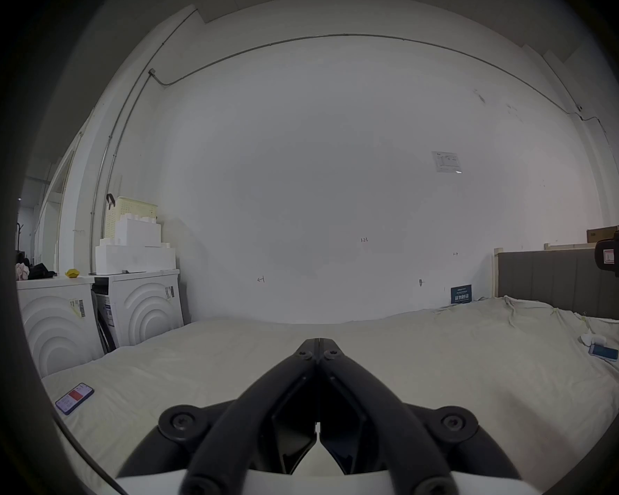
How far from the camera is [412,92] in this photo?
112.0cm

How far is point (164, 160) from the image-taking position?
1404 millimetres

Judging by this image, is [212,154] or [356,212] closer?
[356,212]

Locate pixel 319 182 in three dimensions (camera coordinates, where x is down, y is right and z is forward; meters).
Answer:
(-0.403, 0.059, 1.186)

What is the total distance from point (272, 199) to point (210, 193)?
496 mm

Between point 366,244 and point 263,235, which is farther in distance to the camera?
point 263,235

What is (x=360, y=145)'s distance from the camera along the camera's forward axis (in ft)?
3.809

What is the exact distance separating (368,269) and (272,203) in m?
0.718

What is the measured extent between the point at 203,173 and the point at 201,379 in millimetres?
1380

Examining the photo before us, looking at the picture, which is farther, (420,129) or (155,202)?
(155,202)

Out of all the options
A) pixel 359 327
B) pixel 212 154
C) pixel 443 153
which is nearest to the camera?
pixel 359 327

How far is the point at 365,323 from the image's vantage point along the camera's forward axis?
975 mm

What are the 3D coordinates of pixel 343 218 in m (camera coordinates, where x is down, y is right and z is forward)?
(-0.171, 0.199, 1.155)

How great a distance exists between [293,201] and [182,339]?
3.250 feet

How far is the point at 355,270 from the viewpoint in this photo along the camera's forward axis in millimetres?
1127

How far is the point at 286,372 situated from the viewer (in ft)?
0.245

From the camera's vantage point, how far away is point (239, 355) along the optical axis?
662mm

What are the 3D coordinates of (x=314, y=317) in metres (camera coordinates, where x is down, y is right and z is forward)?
(0.423, 0.030, 1.139)

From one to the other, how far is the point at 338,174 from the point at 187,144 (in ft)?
4.365

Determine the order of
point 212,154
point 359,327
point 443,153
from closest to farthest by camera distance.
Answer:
1. point 359,327
2. point 443,153
3. point 212,154

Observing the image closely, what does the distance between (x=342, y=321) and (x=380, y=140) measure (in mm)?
1194

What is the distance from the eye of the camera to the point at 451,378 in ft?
1.198

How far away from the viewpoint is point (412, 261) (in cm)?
108.3
